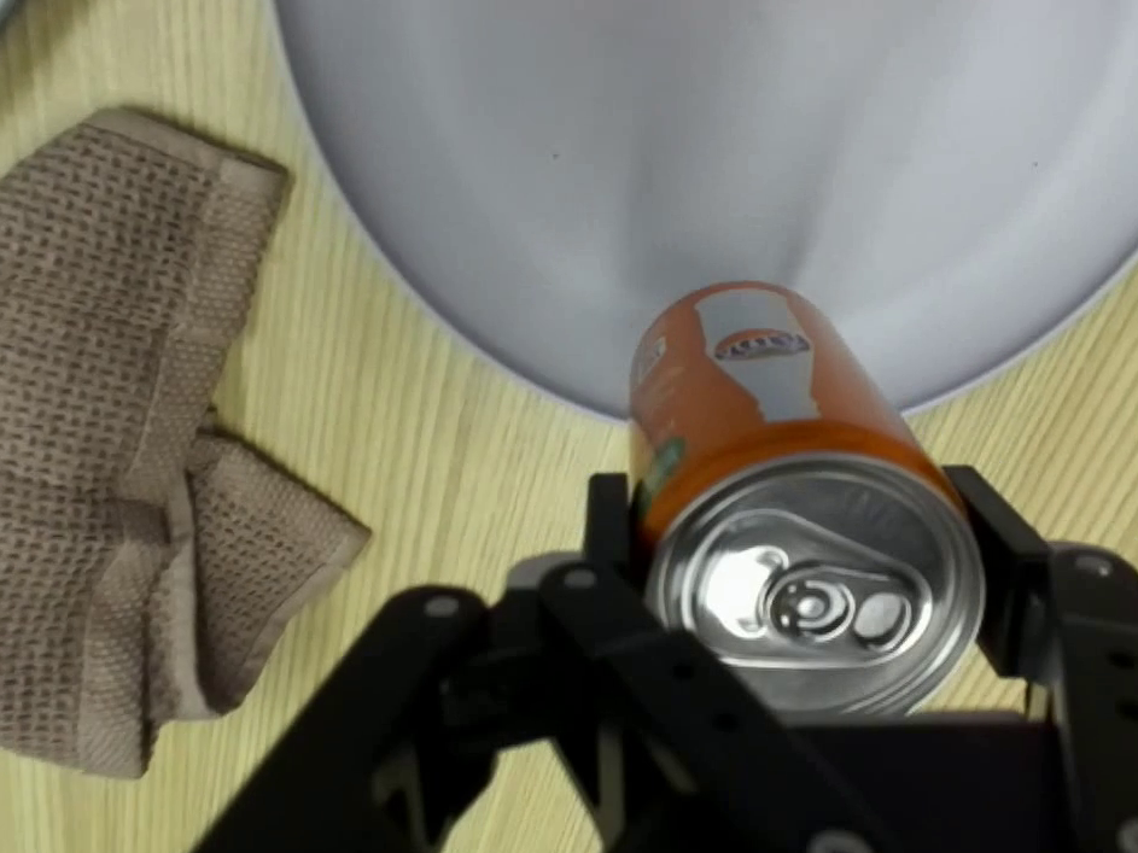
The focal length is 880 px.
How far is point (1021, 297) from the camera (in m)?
0.275
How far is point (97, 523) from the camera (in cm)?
26.6
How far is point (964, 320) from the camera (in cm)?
27.9
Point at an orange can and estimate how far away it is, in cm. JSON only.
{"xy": [794, 483], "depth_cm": 13.5}
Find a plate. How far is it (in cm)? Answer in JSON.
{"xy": [927, 181], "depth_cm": 26.4}
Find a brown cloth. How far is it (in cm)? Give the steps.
Pixel: (83, 483)
Edge pixels: (104, 110), (104, 775)
Apparent size = 775 − 110 = 665 px
Real size ≈ 20.5 cm
Depth = focal length × real size / apparent size = 880 × 20.5 / 665 = 27.1 cm
